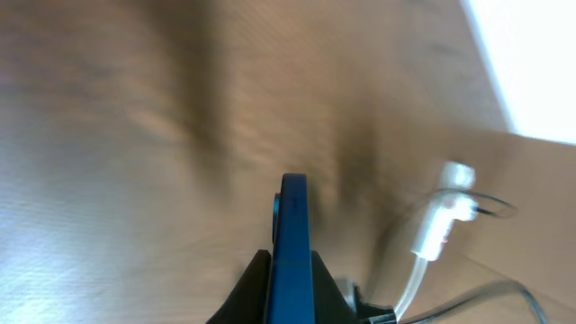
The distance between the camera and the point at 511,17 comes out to 44.7 centimetres.
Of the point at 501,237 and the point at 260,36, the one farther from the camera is the point at 501,237.
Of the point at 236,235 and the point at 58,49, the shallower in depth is the point at 58,49.
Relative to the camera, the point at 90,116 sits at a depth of 17.5 centimetres.
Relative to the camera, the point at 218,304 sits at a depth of 28.7 centimetres.
